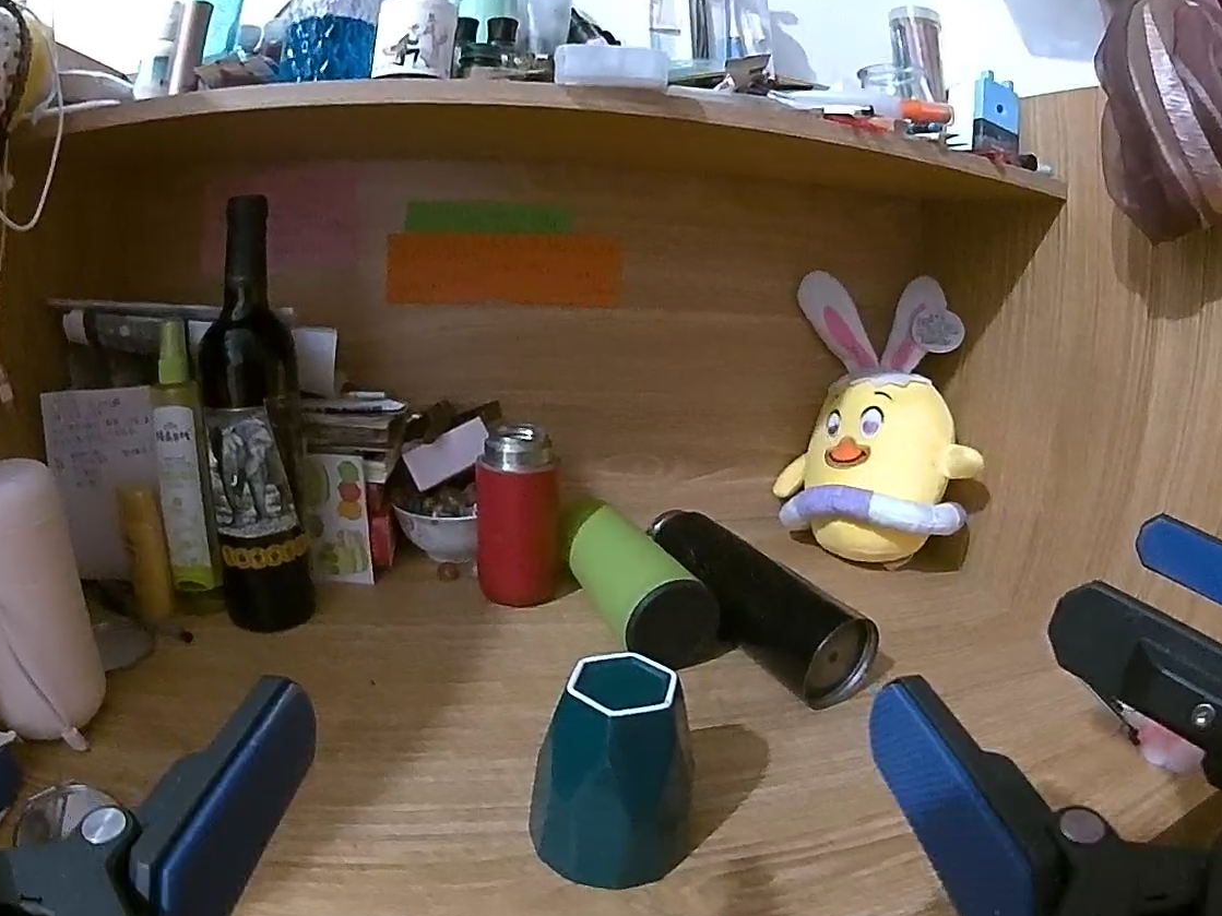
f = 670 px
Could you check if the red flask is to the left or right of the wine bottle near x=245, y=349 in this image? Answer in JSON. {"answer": "right"}
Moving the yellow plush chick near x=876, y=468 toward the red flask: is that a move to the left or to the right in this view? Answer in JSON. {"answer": "left"}
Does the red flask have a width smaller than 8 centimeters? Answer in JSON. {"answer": true}
